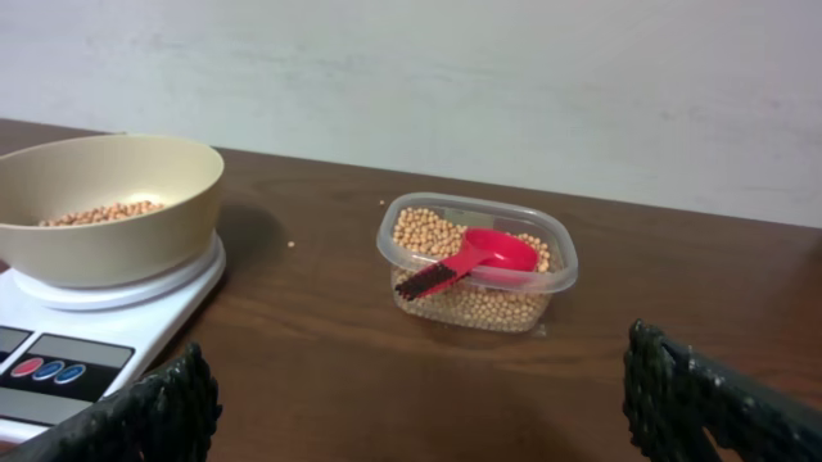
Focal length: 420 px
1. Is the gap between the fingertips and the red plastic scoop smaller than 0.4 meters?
yes
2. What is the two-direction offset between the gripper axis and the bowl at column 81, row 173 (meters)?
0.286 meters left / 0.035 meters down
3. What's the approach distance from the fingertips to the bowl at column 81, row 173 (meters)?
0.273 meters
